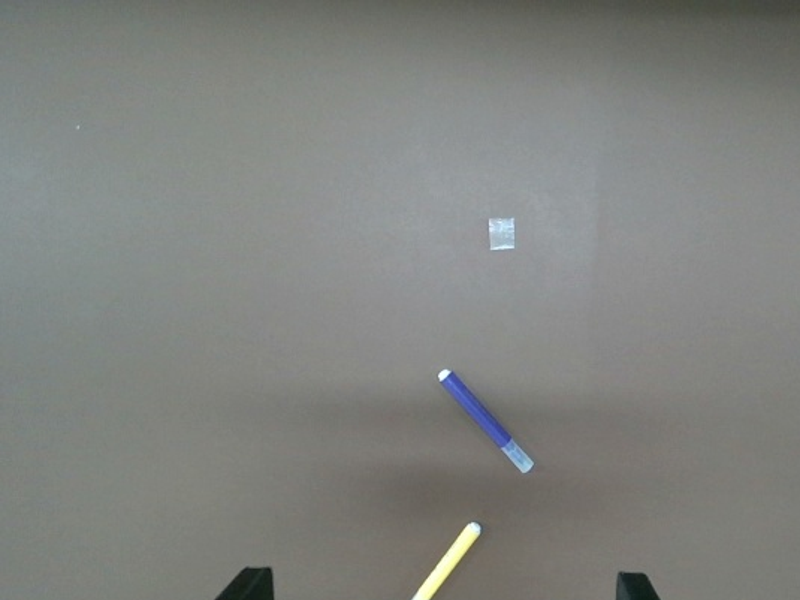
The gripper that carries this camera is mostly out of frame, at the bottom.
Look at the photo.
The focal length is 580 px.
1. Would the tool's pointing direction hit within 42 millimeters of the purple pen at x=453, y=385?
a: Yes
b: No
a
2. Quick check: fingertips to the purple pen, along the approach axis, how far?
a: 1965 millimeters
b: 191 millimeters
c: 416 millimeters
d: 904 millimeters
c
